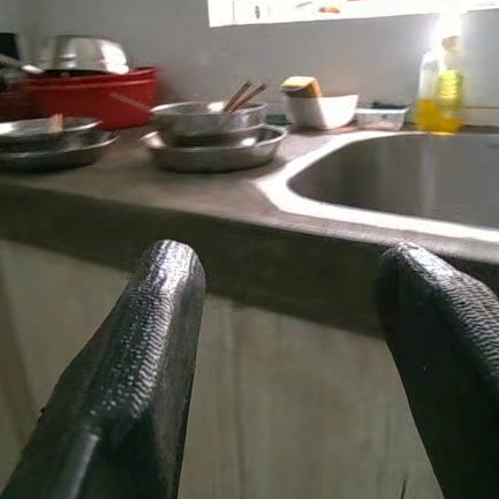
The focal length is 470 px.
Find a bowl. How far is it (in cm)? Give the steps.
Position in the image: (332, 112)
Opposite edges: (287, 113), (354, 111)
Size in pixels = √((354 − 287)² + (113 − 111)²) = 67 px
Actual size ≈ 11.5 cm
Depth = focal length × actual size ÷ size in pixels = 470 × 11.5 ÷ 67 = 80.7 cm
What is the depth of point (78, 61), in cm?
87.2
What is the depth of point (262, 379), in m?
0.459
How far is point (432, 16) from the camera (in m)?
0.761
